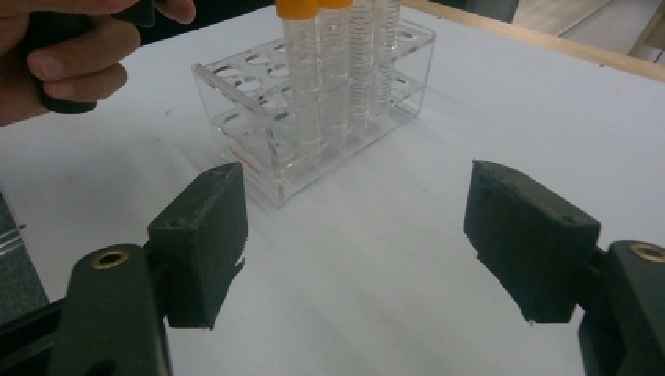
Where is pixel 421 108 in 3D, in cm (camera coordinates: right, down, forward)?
(7.6, -6.8, 29.3)

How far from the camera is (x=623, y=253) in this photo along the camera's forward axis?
65 millimetres

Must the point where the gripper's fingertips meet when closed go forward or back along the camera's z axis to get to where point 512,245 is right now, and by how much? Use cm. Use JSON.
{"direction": "back", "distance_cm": 2.9}

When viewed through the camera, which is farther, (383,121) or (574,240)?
(383,121)

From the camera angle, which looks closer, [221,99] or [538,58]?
[221,99]

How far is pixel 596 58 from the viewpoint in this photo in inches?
16.22

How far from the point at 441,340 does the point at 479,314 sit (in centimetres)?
2.6

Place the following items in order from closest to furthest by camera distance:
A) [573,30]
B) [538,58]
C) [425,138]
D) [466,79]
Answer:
[425,138], [466,79], [538,58], [573,30]

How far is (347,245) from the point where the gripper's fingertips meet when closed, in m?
0.100

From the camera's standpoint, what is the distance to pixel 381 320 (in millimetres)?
176

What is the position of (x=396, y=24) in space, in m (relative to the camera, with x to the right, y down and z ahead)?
(0.042, -0.107, 0.221)

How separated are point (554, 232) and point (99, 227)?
24.9cm

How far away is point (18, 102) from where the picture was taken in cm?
17.2

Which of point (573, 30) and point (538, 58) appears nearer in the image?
point (538, 58)

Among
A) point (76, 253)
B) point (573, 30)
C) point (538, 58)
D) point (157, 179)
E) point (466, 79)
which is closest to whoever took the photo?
point (76, 253)

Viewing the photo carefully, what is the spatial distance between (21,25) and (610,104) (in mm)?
426

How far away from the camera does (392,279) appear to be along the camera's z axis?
0.192 meters

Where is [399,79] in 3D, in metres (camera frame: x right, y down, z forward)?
(0.056, -0.090, 0.283)

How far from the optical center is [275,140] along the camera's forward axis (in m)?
0.193

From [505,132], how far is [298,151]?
0.180m

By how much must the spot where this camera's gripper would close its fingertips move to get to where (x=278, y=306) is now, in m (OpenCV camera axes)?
(-0.038, 0.057, 0.070)

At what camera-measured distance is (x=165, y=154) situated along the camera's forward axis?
270mm

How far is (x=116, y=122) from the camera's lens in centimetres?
30.0

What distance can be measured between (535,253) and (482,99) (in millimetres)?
278

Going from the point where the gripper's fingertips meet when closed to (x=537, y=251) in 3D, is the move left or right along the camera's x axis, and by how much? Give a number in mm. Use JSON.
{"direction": "right", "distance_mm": 37}

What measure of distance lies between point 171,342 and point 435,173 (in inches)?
7.77

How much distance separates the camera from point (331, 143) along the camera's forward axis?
242mm
